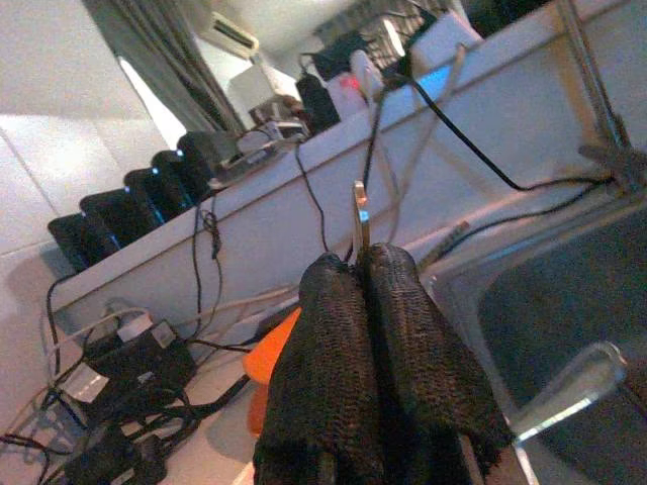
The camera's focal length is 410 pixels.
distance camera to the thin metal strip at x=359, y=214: 3.7in
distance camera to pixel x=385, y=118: 20.5in
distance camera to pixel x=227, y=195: 23.2in
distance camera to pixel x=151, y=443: 17.7in
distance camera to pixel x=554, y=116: 19.6in
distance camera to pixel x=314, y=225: 23.0in
